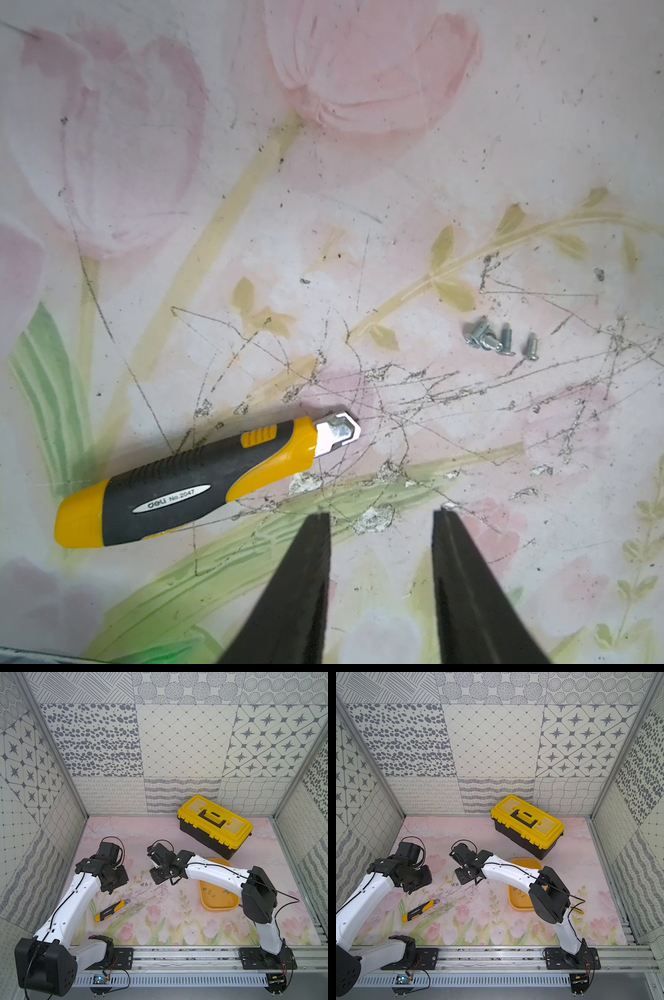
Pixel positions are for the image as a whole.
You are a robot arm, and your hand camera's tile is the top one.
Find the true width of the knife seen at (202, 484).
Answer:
The knife seen at (202, 484) is roughly 3.3cm across.
